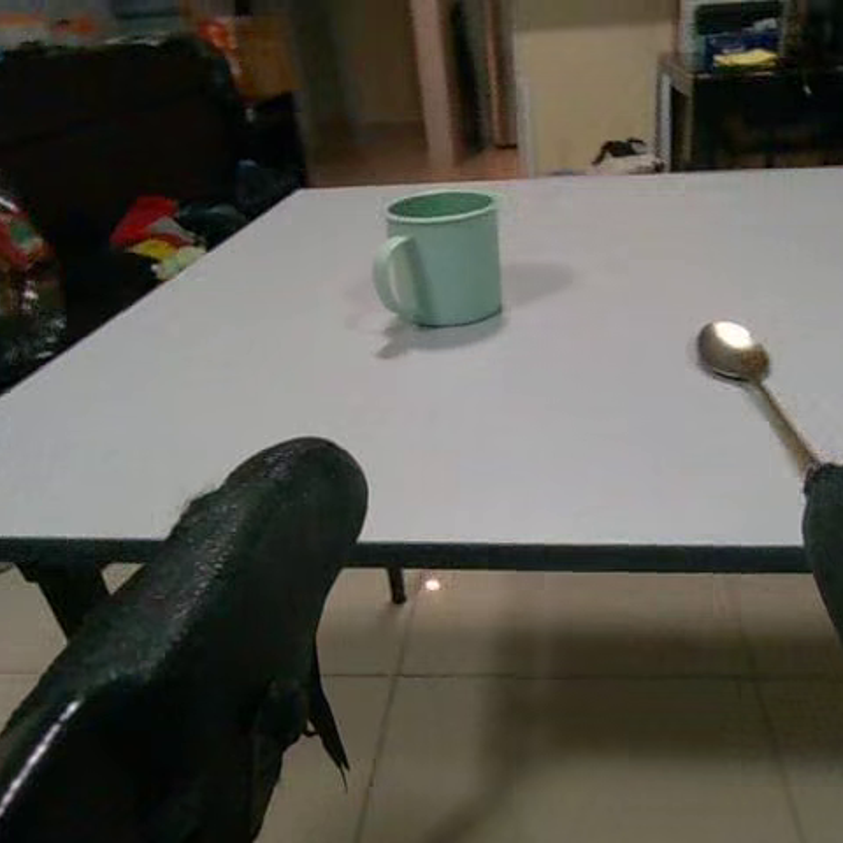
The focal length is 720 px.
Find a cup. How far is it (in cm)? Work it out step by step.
Location: (436, 273)
Edge pixels: (377, 261), (498, 255)
Size in the image = √((498 - 377)² + (261 - 255)²) = 121 px
Physical size ≈ 8.4 cm
Distance = focal length · physical size / size in the image = 720 · 8.4 / 121 = 50.0 cm
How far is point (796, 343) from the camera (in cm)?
45.3
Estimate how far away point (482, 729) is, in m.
0.955
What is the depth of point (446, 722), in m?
0.966
